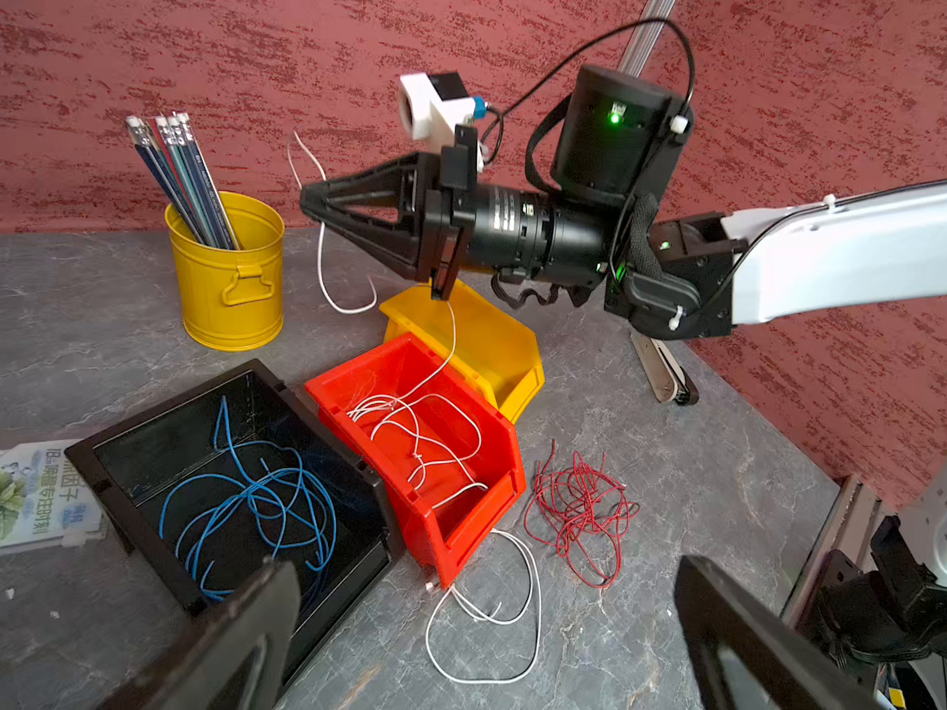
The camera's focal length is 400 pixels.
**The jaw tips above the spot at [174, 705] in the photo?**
Yep.

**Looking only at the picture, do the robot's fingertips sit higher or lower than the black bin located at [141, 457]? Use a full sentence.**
The robot's fingertips are lower in the picture.

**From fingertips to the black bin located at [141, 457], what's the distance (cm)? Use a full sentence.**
The distance separating the black bin located at [141, 457] from the fingertips is 29.2 cm.

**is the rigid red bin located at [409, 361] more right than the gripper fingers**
nope

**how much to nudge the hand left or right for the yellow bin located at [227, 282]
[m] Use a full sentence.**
The left/right gap between the gripper fingers and the yellow bin located at [227, 282] measures 0.230 m to the left.

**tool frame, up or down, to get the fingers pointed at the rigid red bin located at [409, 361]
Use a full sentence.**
In the end effector's frame, the vertical direction toward the rigid red bin located at [409, 361] is down.

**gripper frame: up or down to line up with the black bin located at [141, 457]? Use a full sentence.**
In gripper coordinates, the vertical direction toward the black bin located at [141, 457] is down.

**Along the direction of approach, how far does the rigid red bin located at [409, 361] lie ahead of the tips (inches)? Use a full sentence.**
The along-axis distance from the fingertips to the rigid red bin located at [409, 361] works out to 11.7 in.

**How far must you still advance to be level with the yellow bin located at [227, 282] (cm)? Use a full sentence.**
Only counting the approach direction, the yellow bin located at [227, 282] is forward of the fingertip plane by 28.1 cm.

